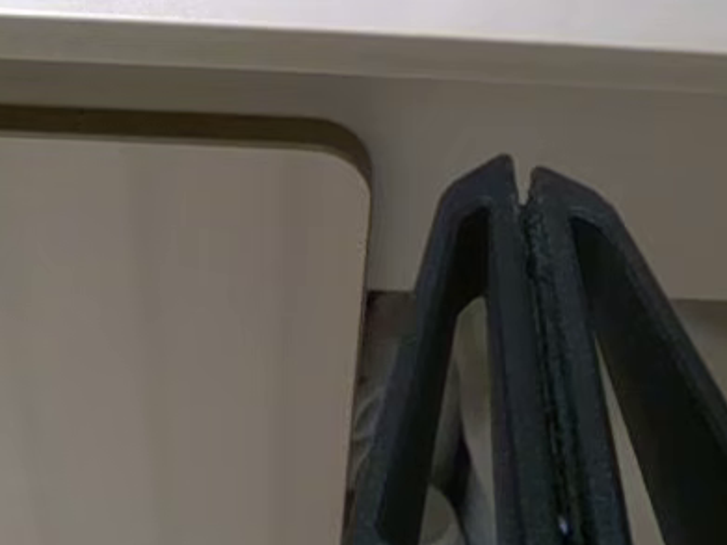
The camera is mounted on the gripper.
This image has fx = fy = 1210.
shallower of pixel [17, 484] and pixel [681, 199]: pixel [681, 199]
estimated depth of pixel [443, 56] (meters): 0.343
pixel [224, 529] or pixel [235, 313] nearer camera: pixel [235, 313]
pixel [132, 252] depth (meters): 0.382
Euclidean distance pixel [17, 484] to pixel [224, 529] (meters): 0.080
pixel [330, 207] range from camera (meters): 0.370
